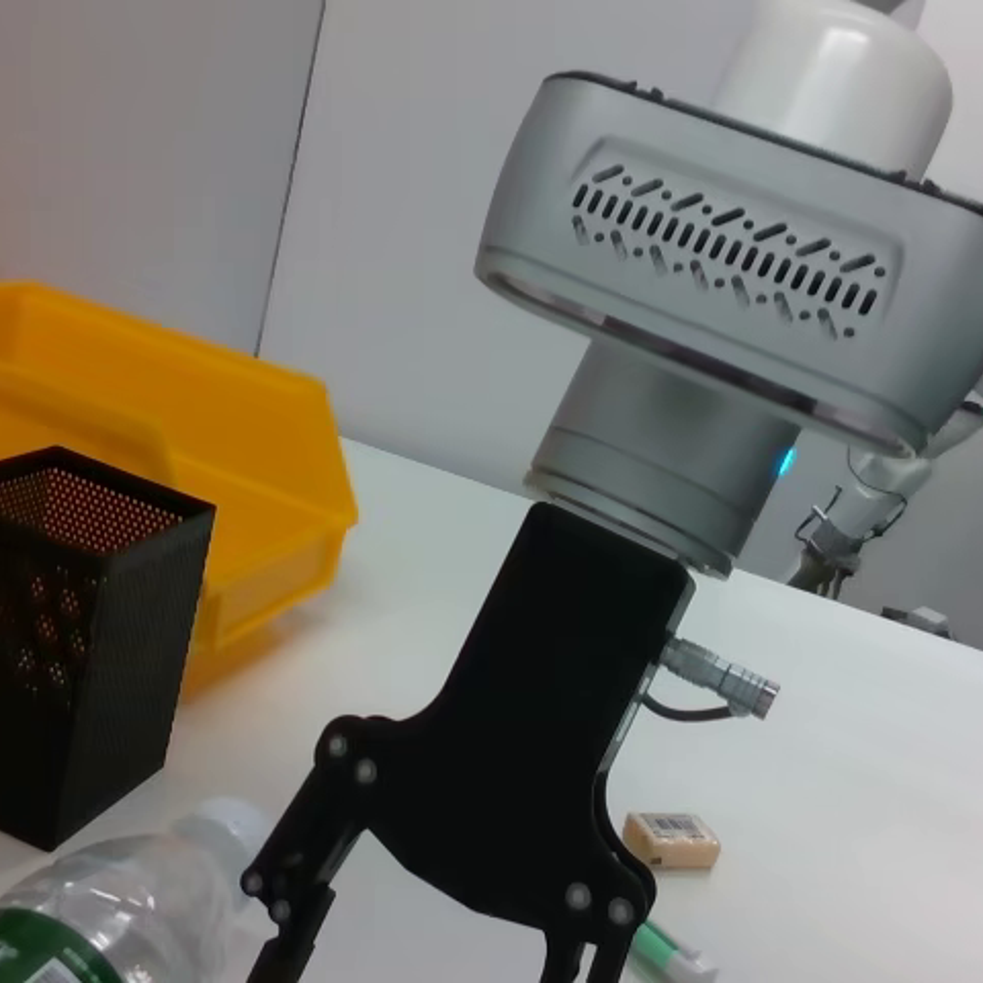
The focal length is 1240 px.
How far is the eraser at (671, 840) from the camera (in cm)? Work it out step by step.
Physical size ~ 2.2 cm
Edges: (671, 814), (671, 867)
Apparent size = 867 - 814 = 53 px
Depth = focal length * physical size / apparent size = 1240 * 2.2 / 53 = 51.5 cm
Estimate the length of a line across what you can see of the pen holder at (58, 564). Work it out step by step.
Physical size ~ 13.4 cm
Edges: (2, 830), (77, 456)
Apparent size = sqrt((77 - 2)**2 + (830 - 456)**2) = 381 px
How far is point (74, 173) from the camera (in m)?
0.695
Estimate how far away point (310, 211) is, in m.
0.954
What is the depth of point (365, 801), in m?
0.270
